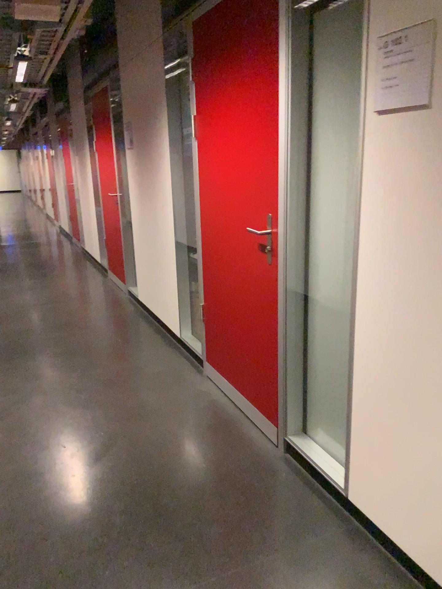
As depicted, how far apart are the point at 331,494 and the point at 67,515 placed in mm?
1078

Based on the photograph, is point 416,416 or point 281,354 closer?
point 416,416

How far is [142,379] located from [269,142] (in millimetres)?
1797

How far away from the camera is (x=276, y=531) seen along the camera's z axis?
185 centimetres

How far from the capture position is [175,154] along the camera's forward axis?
3318 mm

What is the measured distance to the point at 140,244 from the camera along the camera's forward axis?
4.40m

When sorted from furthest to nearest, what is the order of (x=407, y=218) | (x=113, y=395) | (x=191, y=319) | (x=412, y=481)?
(x=191, y=319) > (x=113, y=395) > (x=412, y=481) > (x=407, y=218)

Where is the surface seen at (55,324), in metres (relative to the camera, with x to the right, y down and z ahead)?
(-1.45, 0.32, 4.30)

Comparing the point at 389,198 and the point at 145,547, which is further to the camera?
the point at 145,547

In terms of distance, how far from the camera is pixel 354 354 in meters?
1.72

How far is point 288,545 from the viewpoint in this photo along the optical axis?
178 cm

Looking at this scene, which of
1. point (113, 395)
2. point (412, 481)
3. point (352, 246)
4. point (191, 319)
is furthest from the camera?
point (191, 319)

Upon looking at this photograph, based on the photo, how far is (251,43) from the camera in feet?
6.99

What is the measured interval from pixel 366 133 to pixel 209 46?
4.64ft

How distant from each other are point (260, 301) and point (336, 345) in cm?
48

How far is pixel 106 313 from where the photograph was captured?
458cm

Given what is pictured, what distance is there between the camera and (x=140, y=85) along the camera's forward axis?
12.7ft

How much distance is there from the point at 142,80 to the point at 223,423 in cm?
268

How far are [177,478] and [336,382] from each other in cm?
83

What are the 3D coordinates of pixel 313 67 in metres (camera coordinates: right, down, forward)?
(0.36, -0.86, 1.91)

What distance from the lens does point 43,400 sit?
115 inches

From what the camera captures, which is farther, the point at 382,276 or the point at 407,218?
the point at 382,276

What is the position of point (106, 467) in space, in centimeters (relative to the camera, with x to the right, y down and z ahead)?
(-53, 83, 228)
